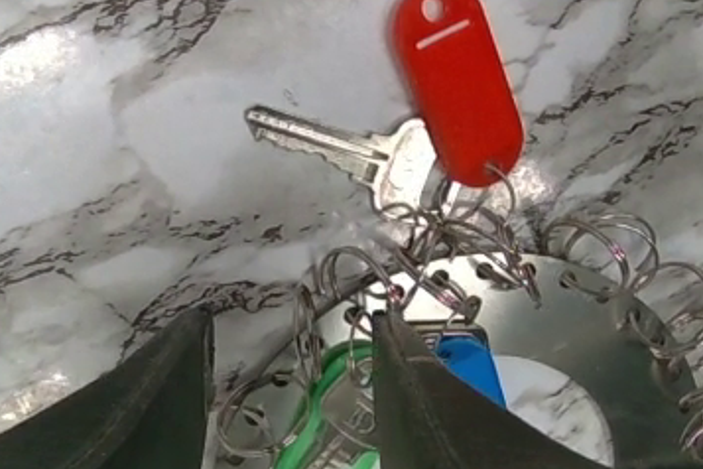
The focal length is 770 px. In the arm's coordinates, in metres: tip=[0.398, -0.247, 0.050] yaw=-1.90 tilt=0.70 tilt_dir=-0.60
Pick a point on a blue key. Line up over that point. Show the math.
Blue key: pixel (463, 355)
Going straight down, the gripper lands at: (264, 285)
Error right in the picture ≈ 0.048 m
Error up in the picture ≈ -0.019 m
Picture right, in the arm's axes = (cos(yaw), sin(yaw)) = (cos(-1.90), sin(-1.90)) = (-0.323, -0.946)
Picture up, in the arm's axes = (-sin(yaw), cos(yaw)) = (0.946, -0.323)
Move = error right × picture right + error up × picture up = 0.048 × (-0.323, -0.946) + (-0.019) × (0.946, -0.323) = (-0.033, -0.039) m
New position = tip + move = (0.398, -0.247) + (-0.033, -0.039) = (0.365, -0.286) m
Distance to move = √((-0.033)² + (-0.039)²) = 0.051 m
Lined up before the move (within 0.02 m)? 0.051 ≥ 0.02, so no
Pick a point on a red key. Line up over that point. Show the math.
Red key: pixel (446, 46)
Going straight down, the gripper lands at: (264, 285)
Error right in the picture ≈ 0.041 m
Error up in the picture ≈ 0.054 m
Picture right, in the arm's axes = (cos(yaw), sin(yaw)) = (cos(-1.90), sin(-1.90)) = (-0.323, -0.946)
Picture up, in the arm's axes = (-sin(yaw), cos(yaw)) = (0.946, -0.323)
Move = error right × picture right + error up × picture up = 0.041 × (-0.323, -0.946) + 0.054 × (0.946, -0.323) = (0.038, -0.056) m
New position = tip + move = (0.398, -0.247) + (0.038, -0.056) = (0.436, -0.303) m
Distance to move = √(0.038² + (-0.056)²) = 0.068 m
Lined up before the move (within 0.02 m)? 0.068 ≥ 0.02, so no
